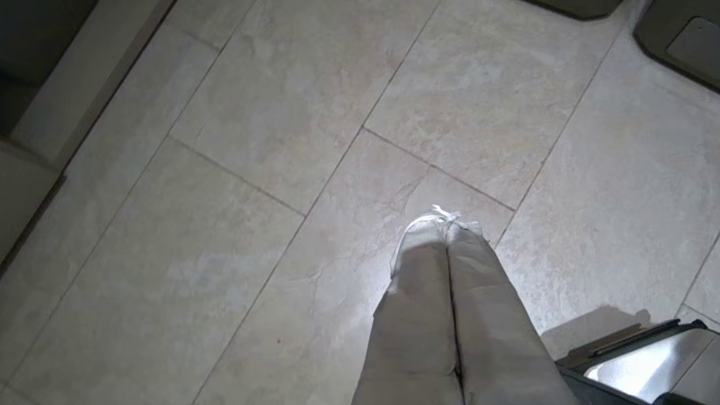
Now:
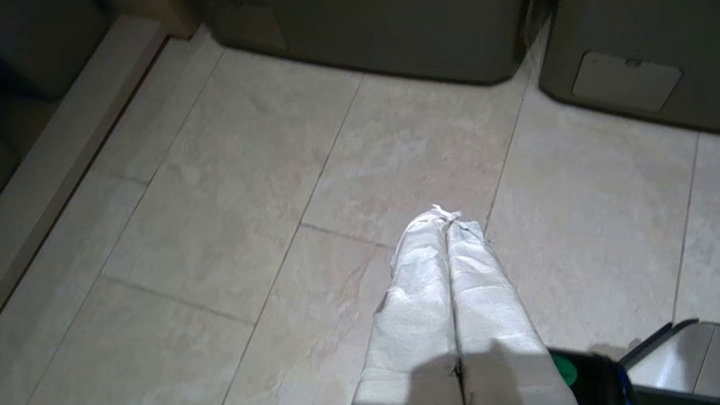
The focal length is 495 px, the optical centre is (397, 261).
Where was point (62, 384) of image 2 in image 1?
[129, 230]
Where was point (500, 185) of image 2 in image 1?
[563, 133]
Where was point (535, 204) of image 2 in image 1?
[591, 160]
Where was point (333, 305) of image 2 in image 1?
[380, 214]
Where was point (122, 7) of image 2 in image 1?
out of view
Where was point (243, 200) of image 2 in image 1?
[311, 90]
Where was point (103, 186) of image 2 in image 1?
[176, 43]
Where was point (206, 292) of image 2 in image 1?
[265, 175]
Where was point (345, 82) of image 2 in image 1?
out of view
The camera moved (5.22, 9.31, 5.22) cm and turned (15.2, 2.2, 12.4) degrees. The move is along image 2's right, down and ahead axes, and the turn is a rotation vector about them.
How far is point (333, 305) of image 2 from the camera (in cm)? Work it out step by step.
Same point in image 1: (380, 214)
Lens distortion: small
Without the rotation = (380, 214) rotated by (-15.2, -2.2, -12.4) degrees = (365, 352)
Parallax in y = 352 − 305 = 47 px
Pixels from centre = 352 − 261 = 91 px
Depth = (focal length × move down − pixels from centre × move ahead) / parallax = (495 × 9.31 − 91 × 5.22) / 47 = (4608.45 − 475.02) / 47 = 4133.43 / 47 = 87.9 cm
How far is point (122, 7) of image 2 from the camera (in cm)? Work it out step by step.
Same point in image 1: out of view, so can't triangulate
Depth by eye ≈ 105.8 cm
